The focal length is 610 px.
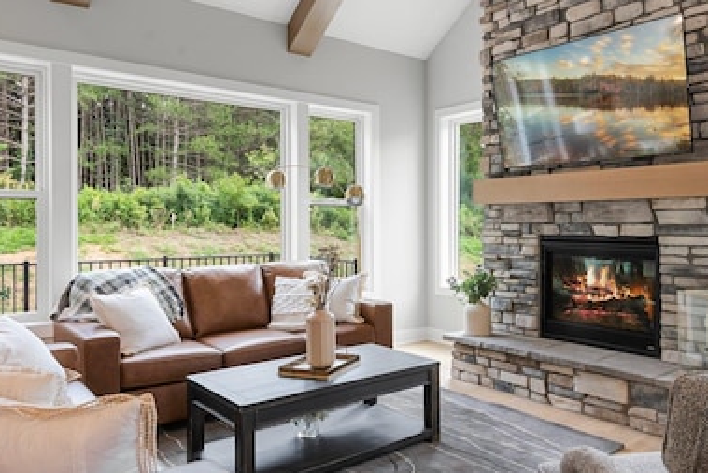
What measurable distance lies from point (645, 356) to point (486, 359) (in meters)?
1.10

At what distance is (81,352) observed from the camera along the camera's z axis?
3.36 meters

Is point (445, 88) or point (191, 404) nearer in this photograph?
point (191, 404)

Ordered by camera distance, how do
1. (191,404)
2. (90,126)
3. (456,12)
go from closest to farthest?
(191,404) < (90,126) < (456,12)

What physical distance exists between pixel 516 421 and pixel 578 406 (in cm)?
47

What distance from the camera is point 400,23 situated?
221 inches

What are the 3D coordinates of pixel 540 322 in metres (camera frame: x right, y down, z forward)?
(1.39, 0.63, 4.44)

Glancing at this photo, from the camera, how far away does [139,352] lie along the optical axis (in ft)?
12.1

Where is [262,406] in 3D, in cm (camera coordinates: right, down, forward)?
(-37, 71, 262)

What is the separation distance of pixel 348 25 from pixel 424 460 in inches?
153

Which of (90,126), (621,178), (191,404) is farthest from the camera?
(90,126)

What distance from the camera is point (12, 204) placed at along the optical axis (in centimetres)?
430

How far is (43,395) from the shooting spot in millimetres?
1650

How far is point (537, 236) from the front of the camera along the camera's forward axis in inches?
176

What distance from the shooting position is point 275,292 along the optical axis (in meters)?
4.58

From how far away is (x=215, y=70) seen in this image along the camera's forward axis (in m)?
4.93

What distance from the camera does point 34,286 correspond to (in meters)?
4.36

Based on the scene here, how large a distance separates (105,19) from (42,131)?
90 centimetres

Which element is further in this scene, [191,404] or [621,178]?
[621,178]

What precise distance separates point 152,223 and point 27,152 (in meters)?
0.97

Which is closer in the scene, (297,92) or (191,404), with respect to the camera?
(191,404)

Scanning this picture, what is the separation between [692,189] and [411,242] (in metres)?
3.09

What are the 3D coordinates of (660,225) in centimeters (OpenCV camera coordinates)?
(192, -7, 366)
